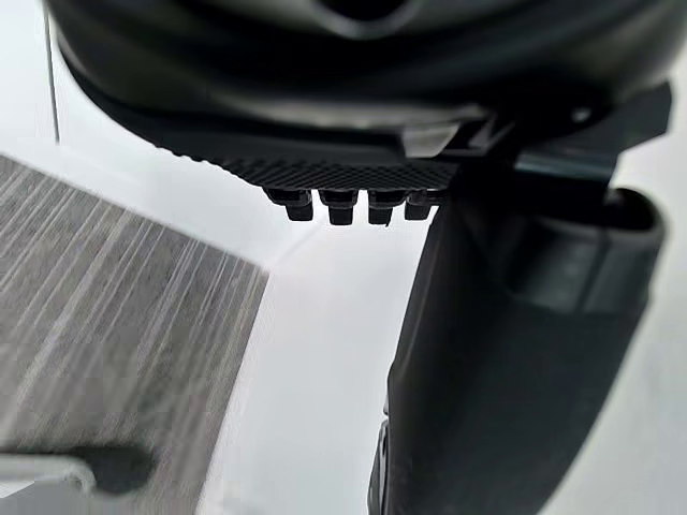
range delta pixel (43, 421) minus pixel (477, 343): 400 mm
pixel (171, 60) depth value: 45 mm
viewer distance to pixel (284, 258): 661 mm
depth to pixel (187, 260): 632 mm
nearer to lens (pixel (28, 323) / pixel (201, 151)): Pixel (201, 151)
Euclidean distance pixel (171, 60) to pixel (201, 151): 17 mm
